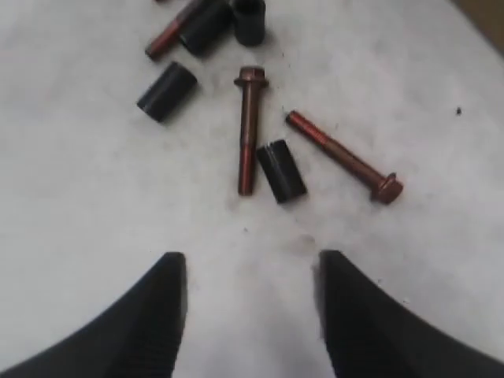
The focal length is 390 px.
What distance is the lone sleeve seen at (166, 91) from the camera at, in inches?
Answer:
8.3 inches
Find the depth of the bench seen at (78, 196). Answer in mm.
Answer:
220 millimetres
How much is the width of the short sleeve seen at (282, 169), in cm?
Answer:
1.7 centimetres
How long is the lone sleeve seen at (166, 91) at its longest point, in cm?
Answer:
3.3 centimetres
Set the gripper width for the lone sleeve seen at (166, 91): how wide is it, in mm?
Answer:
18 millimetres
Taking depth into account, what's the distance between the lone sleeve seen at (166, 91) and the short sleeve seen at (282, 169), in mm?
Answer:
76 millimetres
